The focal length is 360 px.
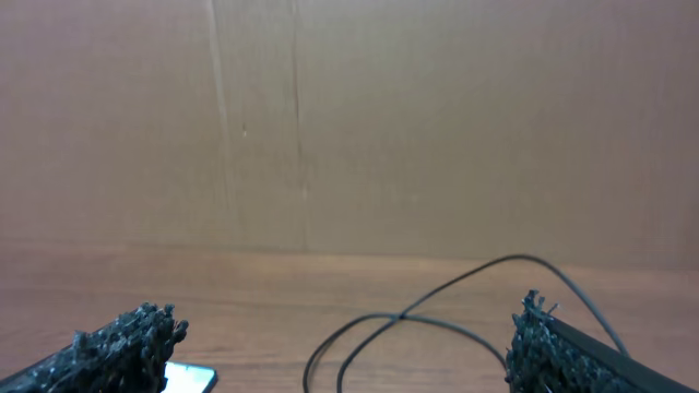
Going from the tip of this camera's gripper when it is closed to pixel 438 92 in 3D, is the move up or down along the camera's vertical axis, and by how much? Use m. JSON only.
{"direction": "up", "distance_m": 0.194}

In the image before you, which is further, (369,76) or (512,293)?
(369,76)

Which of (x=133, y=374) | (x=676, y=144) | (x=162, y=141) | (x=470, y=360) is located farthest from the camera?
(x=162, y=141)

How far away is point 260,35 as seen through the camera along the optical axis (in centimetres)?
57.1

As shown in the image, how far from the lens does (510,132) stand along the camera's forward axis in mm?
550

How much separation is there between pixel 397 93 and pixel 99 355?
0.545 meters

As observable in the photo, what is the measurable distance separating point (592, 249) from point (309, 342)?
0.485m

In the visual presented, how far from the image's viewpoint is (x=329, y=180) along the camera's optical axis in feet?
2.052

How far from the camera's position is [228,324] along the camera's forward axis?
18.84 inches

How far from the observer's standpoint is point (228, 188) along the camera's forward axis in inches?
26.15

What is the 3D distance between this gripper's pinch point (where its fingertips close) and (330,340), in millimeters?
379

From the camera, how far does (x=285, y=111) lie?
60.2 cm

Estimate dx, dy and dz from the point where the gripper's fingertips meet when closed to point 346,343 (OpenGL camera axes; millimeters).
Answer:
(1, -149, -342)

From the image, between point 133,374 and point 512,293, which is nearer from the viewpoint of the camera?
point 133,374

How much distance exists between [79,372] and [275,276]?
1.798 feet

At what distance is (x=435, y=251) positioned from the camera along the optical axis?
0.630m

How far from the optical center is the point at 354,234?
648mm

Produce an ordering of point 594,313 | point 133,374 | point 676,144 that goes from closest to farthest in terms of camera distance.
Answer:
point 133,374, point 594,313, point 676,144

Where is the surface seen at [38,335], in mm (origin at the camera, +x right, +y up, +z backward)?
(-414, -190, -473)

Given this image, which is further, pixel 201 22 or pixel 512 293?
pixel 201 22

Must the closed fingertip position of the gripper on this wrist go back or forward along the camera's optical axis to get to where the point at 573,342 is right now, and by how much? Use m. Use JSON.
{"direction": "back", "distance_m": 0.022}

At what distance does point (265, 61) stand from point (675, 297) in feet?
2.306

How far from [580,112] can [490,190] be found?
17.0cm

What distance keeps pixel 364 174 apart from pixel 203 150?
0.981 feet

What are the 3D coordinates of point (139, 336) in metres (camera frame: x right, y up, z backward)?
(-0.047, -0.032, -0.079)

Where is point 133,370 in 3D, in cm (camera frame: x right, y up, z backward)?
(-4.8, -4.0, -7.9)

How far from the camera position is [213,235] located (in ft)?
2.300
